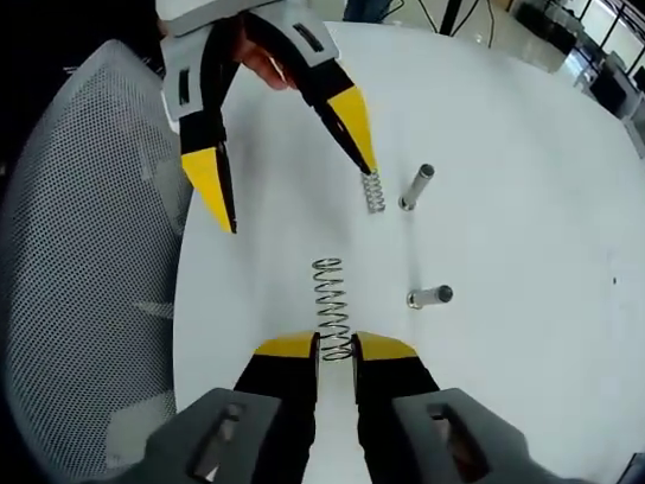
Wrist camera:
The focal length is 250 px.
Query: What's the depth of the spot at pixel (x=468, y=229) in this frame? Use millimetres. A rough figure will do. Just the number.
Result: 216
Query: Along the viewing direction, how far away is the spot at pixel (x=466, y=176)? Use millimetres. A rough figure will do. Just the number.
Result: 237
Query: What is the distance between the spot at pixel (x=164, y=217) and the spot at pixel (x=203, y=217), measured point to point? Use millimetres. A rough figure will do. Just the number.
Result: 47
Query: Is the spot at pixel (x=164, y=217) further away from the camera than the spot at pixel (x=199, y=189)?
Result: Yes.
